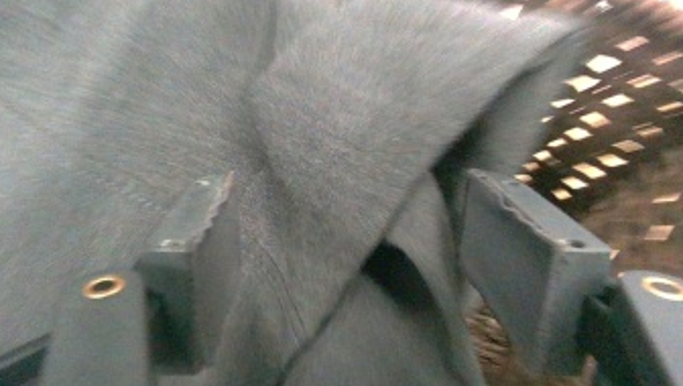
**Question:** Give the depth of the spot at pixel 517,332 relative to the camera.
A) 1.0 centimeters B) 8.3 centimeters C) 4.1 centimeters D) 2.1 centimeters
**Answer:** B

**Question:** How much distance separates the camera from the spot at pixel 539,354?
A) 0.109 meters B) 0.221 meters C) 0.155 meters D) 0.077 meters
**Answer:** D

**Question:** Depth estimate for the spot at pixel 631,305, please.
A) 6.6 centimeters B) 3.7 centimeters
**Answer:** A

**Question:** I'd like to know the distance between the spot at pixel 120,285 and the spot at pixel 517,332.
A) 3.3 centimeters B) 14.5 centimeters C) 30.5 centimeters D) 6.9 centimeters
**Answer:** D

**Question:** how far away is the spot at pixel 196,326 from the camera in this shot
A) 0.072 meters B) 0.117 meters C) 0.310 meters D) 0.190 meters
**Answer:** A

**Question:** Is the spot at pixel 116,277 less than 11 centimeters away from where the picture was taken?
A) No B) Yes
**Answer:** B

